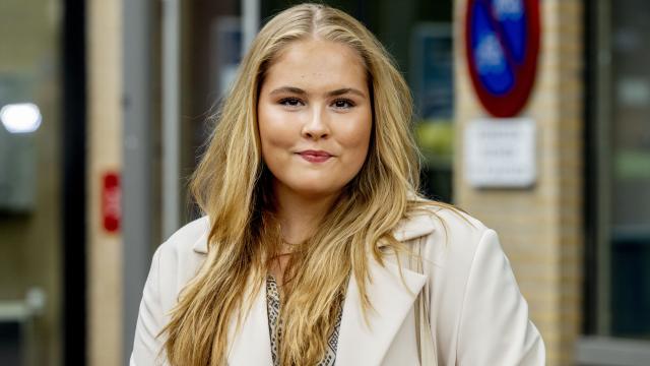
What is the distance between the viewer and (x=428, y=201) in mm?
4046

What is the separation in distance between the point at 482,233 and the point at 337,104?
1.24ft

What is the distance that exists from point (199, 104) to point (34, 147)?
74.7 inches

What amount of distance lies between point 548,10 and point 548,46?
16 cm

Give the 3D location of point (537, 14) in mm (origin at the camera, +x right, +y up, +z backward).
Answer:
(973, 769, -9312)

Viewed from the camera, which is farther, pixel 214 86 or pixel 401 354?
pixel 214 86

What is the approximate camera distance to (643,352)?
9.12 m

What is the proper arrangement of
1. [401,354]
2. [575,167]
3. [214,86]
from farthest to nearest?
[214,86] > [575,167] > [401,354]

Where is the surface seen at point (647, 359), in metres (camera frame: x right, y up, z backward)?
(1.44, -0.79, -9.09)

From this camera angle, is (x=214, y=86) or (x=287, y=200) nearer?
(x=287, y=200)

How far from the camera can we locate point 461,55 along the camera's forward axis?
9.73 metres

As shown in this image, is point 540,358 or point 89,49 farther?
point 89,49

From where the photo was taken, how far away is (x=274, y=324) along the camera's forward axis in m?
4.01

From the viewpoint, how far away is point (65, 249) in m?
12.8

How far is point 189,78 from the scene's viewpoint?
1119 cm

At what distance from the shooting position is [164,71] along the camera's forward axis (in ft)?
35.6

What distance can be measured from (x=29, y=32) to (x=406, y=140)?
29.5ft

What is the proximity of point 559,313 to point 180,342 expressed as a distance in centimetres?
541

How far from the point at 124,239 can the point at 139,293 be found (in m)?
0.28

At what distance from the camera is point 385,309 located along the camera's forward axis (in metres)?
3.92

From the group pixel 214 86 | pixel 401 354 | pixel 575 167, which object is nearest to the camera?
pixel 401 354

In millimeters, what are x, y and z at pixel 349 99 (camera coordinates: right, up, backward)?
(48, 163, -3956)

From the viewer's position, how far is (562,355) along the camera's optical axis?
30.7ft
